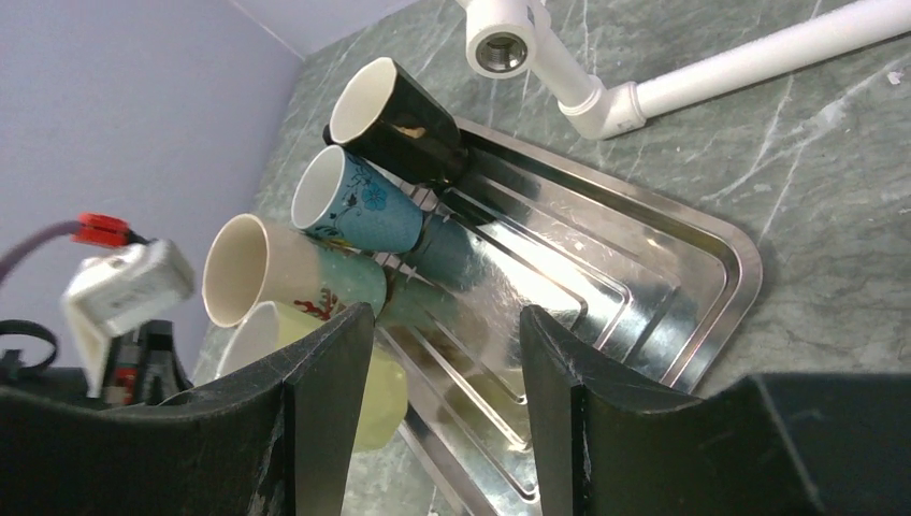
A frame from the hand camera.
> If a wipe transition reveals the image starting from the left edge, is the gripper revealed before or after the mug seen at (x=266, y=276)?
After.
> In an image editor, if I drag the gripper horizontally until it overlaps the mug, which direction, left or right, do I drag?
Left.
